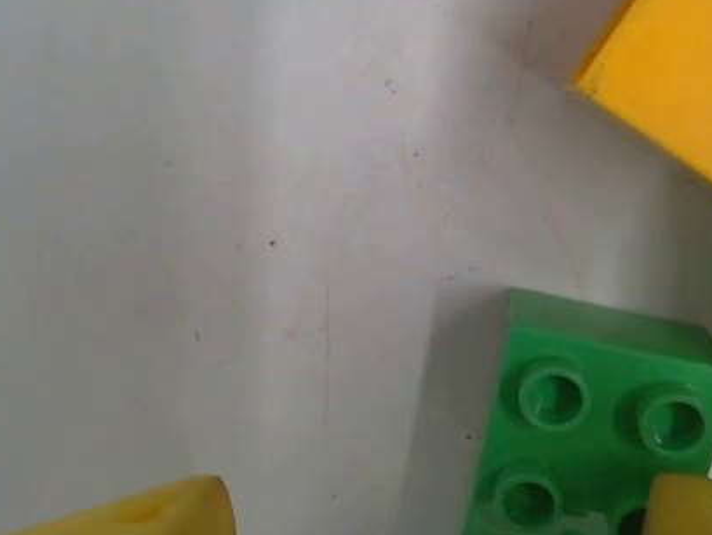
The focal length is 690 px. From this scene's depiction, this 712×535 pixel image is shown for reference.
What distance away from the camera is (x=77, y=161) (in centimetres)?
12.1

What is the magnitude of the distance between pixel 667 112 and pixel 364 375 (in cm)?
6.8

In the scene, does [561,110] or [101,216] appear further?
[101,216]

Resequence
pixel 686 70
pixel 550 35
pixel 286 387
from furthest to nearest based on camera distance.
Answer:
pixel 286 387, pixel 550 35, pixel 686 70

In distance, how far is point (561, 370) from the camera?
0.288ft

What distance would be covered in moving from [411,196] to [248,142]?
2.8 cm

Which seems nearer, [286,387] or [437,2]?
[437,2]

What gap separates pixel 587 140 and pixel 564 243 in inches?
0.64

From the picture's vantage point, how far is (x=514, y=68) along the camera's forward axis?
10.1 cm

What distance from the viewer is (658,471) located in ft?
0.298

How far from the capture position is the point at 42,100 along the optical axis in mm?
120

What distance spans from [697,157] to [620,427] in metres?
0.040

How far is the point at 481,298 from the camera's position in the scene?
111 mm

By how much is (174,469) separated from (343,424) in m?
0.035

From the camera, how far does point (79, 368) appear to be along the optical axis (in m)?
0.131

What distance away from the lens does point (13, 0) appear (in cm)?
11.7

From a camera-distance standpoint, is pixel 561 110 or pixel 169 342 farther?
pixel 169 342

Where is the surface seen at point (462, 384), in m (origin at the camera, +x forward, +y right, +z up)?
(0.115, 0.018, -0.020)

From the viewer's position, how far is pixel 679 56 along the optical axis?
6.8 centimetres

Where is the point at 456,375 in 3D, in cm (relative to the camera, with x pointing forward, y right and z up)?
(11.5, 1.7, -1.8)

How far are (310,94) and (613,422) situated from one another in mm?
67

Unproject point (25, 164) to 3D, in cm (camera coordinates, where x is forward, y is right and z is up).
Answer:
(12.4, -5.7, 1.8)

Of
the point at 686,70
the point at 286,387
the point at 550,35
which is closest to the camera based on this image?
the point at 686,70
